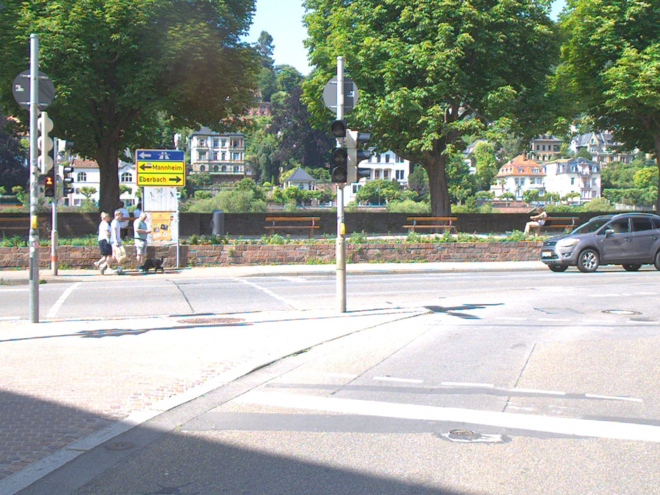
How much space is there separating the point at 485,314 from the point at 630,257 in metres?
12.0

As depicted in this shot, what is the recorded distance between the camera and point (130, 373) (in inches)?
320

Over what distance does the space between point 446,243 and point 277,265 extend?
607 centimetres

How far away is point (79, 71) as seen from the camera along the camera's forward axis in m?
26.5

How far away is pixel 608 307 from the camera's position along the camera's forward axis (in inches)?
594

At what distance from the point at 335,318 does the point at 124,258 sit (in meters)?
12.1

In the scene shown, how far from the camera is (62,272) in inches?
955

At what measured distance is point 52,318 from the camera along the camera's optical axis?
44.4 ft

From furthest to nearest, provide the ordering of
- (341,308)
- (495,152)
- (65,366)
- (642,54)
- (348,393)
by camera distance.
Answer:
(642,54), (495,152), (341,308), (65,366), (348,393)

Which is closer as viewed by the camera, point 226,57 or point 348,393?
point 348,393

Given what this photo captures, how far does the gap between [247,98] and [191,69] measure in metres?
3.26

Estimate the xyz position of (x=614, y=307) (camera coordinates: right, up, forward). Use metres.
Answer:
(5.29, -1.06, 14.98)

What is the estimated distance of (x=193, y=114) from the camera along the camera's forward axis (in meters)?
32.8

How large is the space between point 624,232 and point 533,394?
1812cm

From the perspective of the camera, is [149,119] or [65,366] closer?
[65,366]

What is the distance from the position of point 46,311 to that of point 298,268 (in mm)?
11779

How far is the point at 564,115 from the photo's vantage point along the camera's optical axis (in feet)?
114

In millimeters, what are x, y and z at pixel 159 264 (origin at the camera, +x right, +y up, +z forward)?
(-5063, -466, 24131)

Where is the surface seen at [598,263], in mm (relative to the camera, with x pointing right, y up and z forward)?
(7861, -452, 23583)

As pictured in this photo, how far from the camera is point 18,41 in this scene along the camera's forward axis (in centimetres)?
2597

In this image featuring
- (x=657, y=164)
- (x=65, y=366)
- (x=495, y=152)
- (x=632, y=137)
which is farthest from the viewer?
(x=632, y=137)

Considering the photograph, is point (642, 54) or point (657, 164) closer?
point (642, 54)

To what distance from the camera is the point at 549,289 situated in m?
18.2
